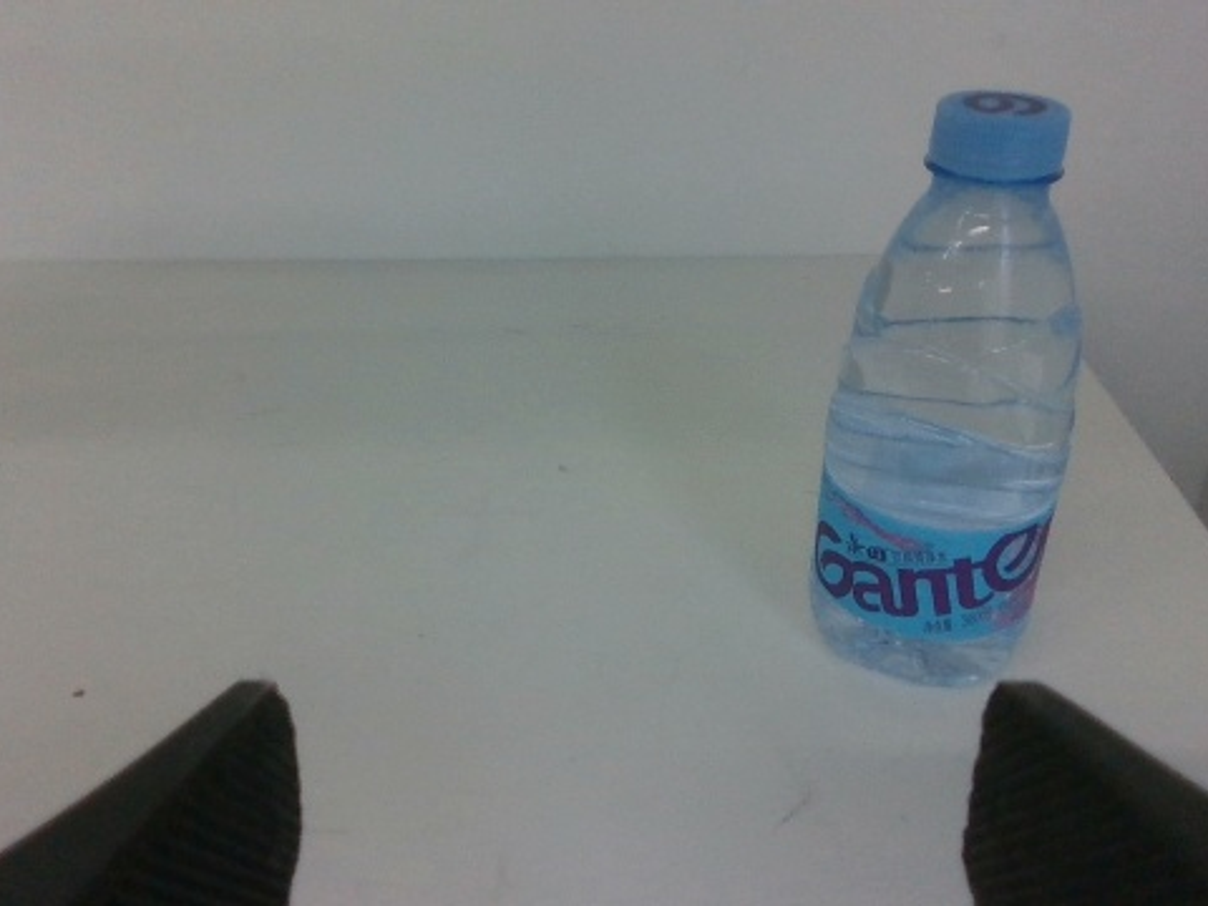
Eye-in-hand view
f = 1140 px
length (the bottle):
6.5 inches
